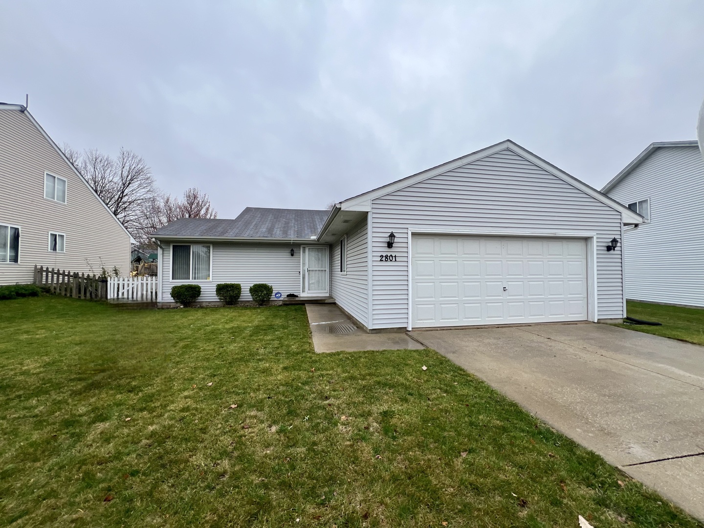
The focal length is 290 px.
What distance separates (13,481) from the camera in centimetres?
189

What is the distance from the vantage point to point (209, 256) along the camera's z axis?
11.1 metres

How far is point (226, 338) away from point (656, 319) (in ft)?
37.3

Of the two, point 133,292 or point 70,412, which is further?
point 133,292

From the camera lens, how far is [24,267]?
11.4 meters

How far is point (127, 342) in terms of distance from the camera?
5461 millimetres

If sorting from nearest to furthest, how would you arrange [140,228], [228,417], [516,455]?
[516,455], [228,417], [140,228]

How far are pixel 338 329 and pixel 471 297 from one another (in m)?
3.16

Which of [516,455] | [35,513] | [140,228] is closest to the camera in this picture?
[35,513]

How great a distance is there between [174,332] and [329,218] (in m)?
4.39

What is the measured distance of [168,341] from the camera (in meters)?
5.63

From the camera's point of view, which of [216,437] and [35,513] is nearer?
[35,513]

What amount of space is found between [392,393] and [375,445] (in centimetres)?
97

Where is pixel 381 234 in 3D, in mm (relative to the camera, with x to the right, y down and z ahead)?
(634, -623, 6164)

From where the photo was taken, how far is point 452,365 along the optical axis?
4.12 m

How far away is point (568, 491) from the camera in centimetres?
180

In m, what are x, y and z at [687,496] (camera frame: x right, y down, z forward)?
(2.05, 1.42, 1.75)

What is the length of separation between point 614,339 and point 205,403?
707 centimetres

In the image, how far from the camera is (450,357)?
4527mm

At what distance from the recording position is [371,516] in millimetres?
1646

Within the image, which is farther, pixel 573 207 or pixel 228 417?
pixel 573 207

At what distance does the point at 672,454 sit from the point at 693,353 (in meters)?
4.07

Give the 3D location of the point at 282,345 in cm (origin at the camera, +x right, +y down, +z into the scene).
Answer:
(-125, 148, 521)
